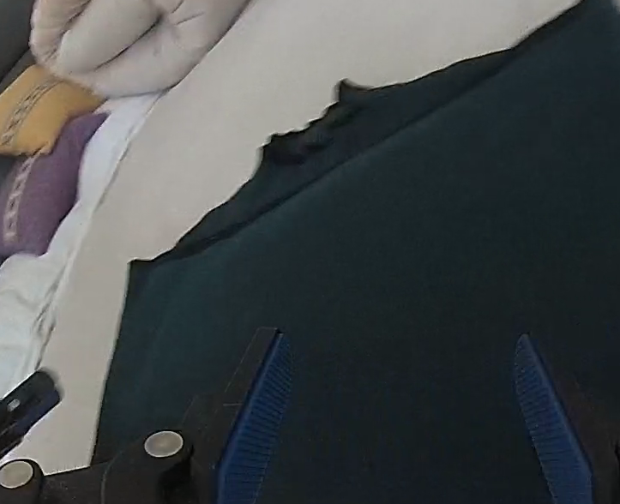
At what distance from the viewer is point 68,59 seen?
124.5 cm

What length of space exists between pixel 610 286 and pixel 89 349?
684 millimetres

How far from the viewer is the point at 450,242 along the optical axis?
0.23 metres

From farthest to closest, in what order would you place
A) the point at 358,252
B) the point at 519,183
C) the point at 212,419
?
the point at 358,252
the point at 519,183
the point at 212,419

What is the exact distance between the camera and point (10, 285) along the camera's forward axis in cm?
112.8

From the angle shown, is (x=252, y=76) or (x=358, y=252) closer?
(x=358, y=252)

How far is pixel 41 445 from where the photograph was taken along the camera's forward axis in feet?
2.33

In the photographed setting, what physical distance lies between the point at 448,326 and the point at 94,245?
2.840ft

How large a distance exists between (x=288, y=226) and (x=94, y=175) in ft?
3.25

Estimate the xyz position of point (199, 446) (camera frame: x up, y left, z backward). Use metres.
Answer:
(-0.033, 0.020, -0.085)

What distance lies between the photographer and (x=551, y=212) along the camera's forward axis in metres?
0.19

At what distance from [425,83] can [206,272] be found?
216 millimetres

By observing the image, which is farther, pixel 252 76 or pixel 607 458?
pixel 252 76

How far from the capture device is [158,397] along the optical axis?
1.217 feet

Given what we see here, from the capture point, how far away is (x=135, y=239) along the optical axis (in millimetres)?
722

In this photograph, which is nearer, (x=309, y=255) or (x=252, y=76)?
(x=309, y=255)

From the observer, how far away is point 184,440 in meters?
0.09

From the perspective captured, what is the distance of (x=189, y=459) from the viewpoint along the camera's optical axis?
82mm

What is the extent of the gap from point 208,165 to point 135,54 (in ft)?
2.44

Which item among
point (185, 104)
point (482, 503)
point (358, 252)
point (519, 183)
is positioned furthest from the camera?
point (185, 104)

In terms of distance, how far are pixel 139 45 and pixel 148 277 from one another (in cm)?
88.2

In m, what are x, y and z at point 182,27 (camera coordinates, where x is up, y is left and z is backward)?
(0.460, 0.284, -1.027)

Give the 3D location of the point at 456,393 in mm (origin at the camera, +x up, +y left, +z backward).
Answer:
(-55, -55, -193)
